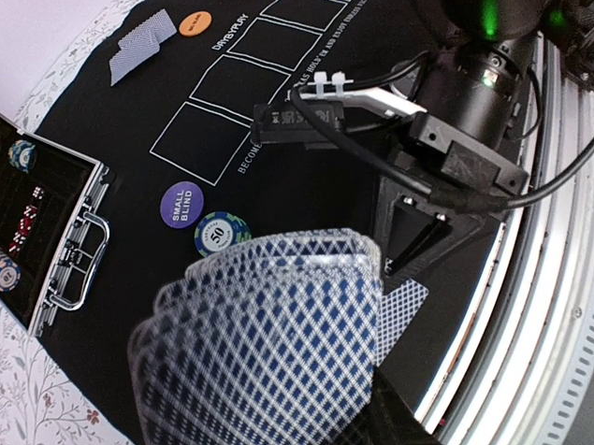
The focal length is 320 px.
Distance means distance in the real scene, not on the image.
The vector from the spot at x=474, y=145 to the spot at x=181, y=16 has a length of 45.0 centimeters.
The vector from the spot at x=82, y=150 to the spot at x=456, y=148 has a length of 40.0 centimeters.
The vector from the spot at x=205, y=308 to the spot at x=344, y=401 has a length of 4.0 centimeters.
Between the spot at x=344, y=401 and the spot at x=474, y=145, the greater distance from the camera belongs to the spot at x=474, y=145.
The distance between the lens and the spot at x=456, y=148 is 12.3 centimeters.
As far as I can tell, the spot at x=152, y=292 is 26.9 centimeters from the camera.
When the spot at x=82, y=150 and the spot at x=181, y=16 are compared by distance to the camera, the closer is the spot at x=82, y=150.
